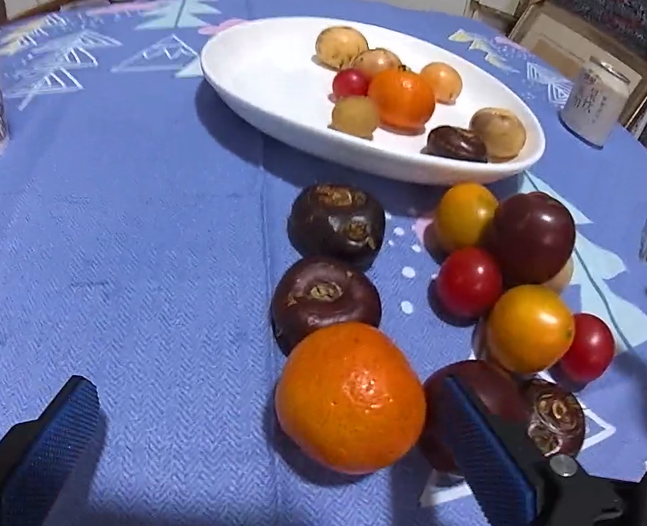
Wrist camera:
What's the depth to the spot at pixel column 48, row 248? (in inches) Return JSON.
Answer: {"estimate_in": 6.3}
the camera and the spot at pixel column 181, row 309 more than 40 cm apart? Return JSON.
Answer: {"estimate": false}
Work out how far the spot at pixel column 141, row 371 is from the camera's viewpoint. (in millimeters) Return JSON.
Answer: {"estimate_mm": 135}
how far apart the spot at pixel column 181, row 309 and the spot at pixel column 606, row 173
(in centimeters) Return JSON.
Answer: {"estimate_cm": 41.0}
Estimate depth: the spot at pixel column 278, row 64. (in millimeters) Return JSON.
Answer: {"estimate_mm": 310}
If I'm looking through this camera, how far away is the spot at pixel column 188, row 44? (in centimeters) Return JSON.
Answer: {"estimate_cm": 34.3}
